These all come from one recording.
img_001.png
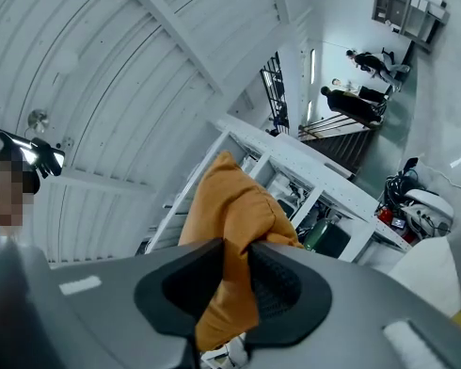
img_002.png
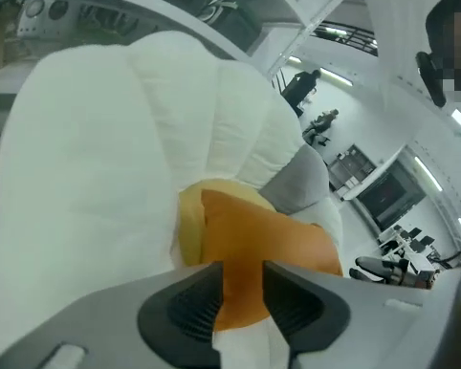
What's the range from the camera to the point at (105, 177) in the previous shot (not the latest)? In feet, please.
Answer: 5.0 feet
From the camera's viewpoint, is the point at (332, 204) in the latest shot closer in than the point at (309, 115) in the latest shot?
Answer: yes
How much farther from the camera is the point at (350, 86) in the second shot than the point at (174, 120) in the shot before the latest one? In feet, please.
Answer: 4.0 feet
